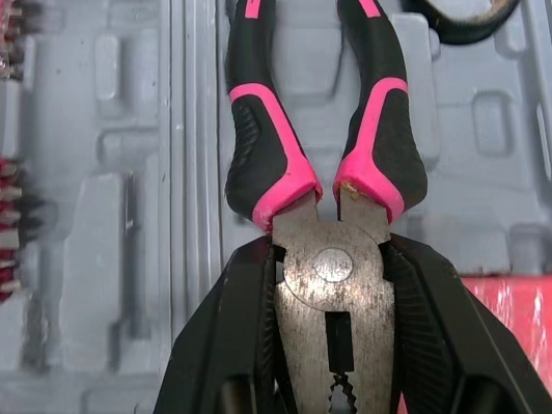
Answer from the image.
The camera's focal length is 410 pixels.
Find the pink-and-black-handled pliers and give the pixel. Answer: (327, 243)
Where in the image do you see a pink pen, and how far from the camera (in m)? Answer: can't see any pink pen
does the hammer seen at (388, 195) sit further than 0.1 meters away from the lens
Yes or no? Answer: not in view
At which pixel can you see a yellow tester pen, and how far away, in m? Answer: no yellow tester pen visible
